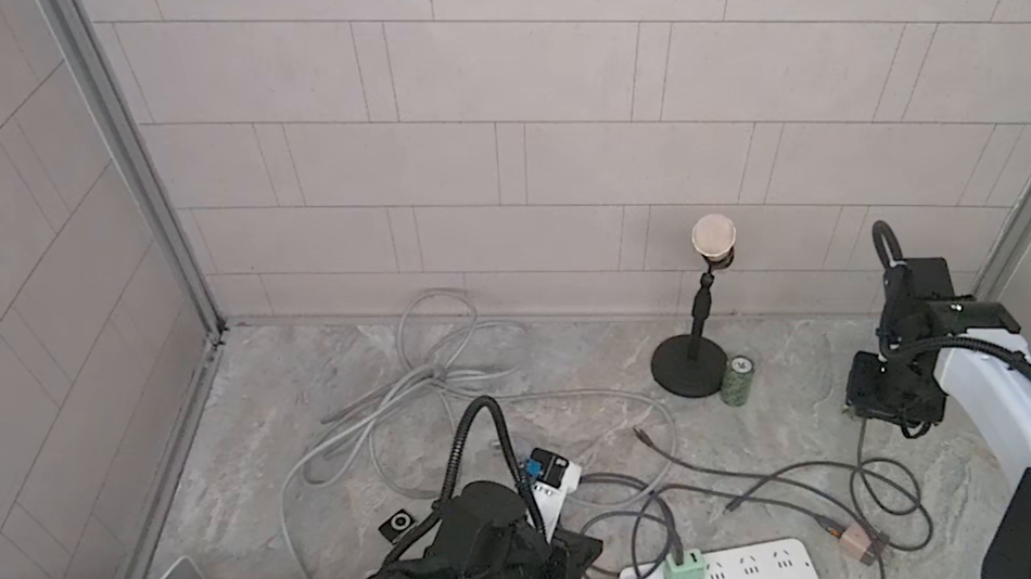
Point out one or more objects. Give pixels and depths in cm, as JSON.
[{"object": "green charger plug", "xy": [685, 575], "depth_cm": 88.0}, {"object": "beige microphone on stand", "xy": [689, 367], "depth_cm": 113.8}, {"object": "green camouflage tape roll", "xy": [739, 372], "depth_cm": 106.7}]
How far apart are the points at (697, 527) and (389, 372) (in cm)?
48.5
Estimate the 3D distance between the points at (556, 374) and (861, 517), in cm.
44.5
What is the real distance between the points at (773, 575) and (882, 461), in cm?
24.2
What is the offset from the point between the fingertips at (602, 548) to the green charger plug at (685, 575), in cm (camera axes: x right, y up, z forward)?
9.3, -4.0, 4.8
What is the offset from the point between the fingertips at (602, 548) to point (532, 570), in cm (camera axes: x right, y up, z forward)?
-7.0, 0.0, -10.1
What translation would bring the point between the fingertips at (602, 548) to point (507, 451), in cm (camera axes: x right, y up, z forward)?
-9.3, 10.9, -10.0
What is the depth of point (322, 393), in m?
1.119
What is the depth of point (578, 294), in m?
1.219
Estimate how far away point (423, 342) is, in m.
1.178
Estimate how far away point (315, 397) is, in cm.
111.3
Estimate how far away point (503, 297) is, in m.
1.222
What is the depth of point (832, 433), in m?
1.083
